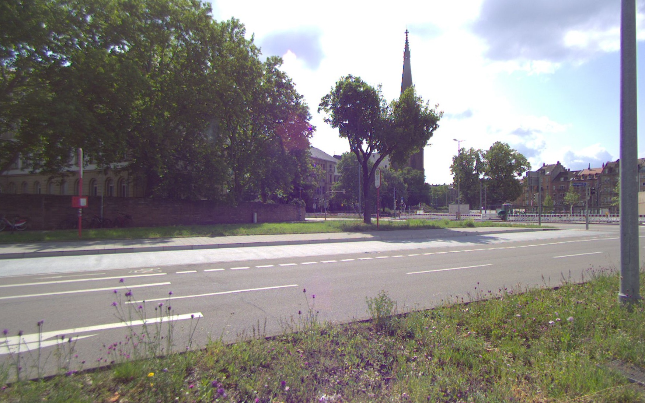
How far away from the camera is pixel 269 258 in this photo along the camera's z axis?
11348mm

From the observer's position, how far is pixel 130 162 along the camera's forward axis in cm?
3416

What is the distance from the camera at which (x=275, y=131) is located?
3954 cm

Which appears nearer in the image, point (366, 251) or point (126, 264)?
point (126, 264)

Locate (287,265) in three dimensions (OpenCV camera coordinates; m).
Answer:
(-0.92, 1.61, 9.59)

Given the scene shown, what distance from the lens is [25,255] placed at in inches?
441

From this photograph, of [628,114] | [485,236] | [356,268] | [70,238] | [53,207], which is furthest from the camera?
[53,207]

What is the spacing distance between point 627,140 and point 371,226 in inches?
665

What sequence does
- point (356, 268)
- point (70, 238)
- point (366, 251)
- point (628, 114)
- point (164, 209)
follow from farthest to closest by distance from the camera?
point (164, 209), point (70, 238), point (366, 251), point (356, 268), point (628, 114)

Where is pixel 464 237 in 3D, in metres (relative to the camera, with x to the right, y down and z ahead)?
(7.24, 1.75, 18.60)

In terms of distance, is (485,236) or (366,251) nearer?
(366,251)

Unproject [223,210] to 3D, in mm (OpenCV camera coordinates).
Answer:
(-10233, 893, 37371)

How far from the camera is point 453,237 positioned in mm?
18374

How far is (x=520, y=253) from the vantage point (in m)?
11.9

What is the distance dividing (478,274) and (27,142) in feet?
94.9

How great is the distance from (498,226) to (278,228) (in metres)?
14.0

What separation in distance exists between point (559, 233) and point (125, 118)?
27.3 metres

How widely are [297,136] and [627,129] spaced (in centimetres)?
3584

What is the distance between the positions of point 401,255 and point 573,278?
5818 mm

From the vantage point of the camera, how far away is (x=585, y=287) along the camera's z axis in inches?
217

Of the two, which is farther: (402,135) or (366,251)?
(402,135)

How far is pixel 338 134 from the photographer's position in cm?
2937

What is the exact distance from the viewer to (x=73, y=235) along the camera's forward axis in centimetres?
1448
